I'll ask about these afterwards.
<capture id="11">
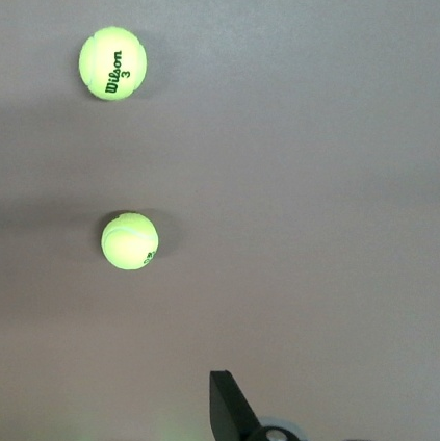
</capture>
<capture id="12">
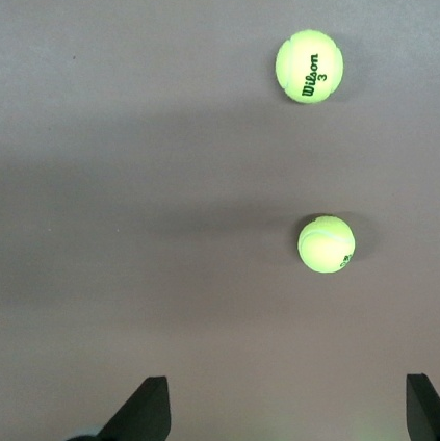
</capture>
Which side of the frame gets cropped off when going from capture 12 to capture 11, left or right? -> Left.
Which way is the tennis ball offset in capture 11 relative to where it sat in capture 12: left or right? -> Left.
